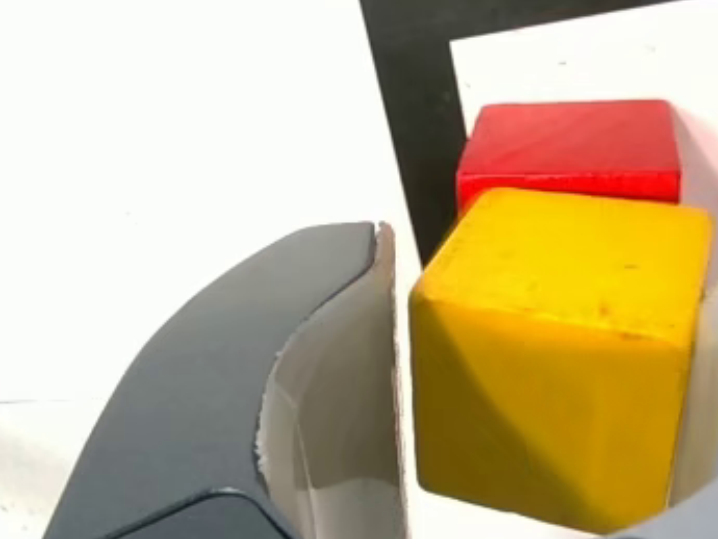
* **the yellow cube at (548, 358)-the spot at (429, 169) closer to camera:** the yellow cube at (548, 358)
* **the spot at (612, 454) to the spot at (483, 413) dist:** 1.9 cm
